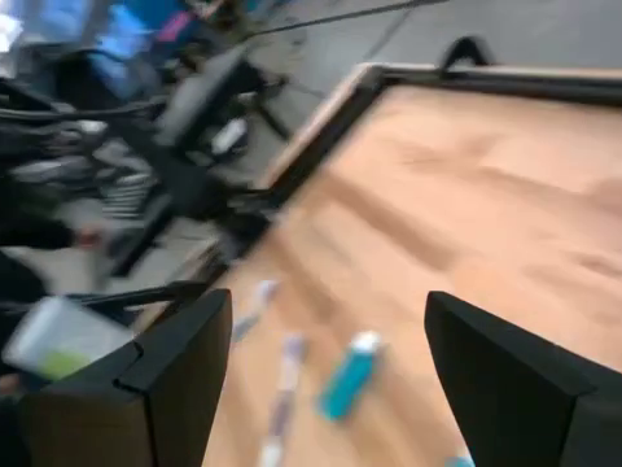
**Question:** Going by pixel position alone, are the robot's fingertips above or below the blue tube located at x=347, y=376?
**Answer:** above

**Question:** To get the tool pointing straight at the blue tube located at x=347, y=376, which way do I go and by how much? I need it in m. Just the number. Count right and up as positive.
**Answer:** (+0.047, -0.221)

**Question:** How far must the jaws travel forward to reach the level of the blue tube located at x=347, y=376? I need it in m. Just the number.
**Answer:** 0.246

